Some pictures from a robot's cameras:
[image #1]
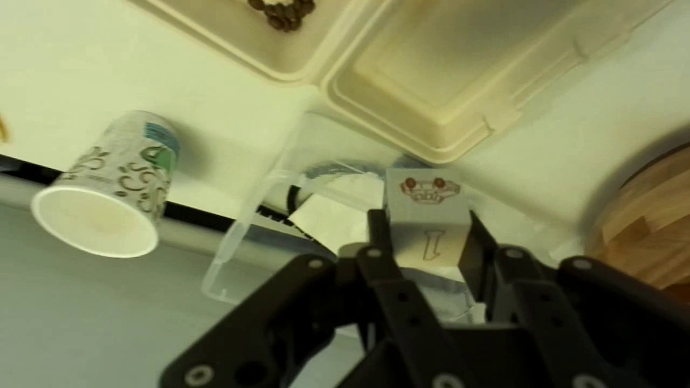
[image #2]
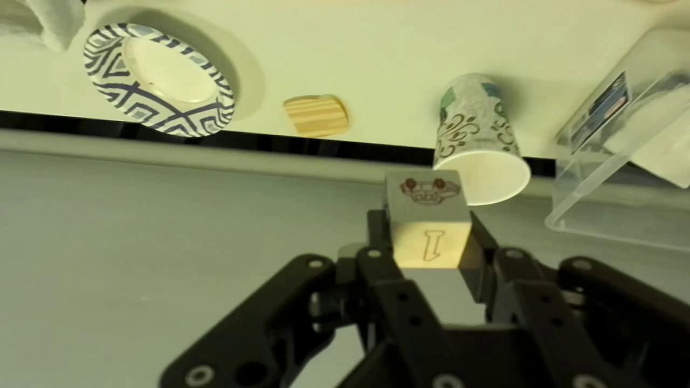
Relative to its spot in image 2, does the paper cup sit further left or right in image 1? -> left
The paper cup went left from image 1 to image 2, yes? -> no
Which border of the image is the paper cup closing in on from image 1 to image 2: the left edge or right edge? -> right edge
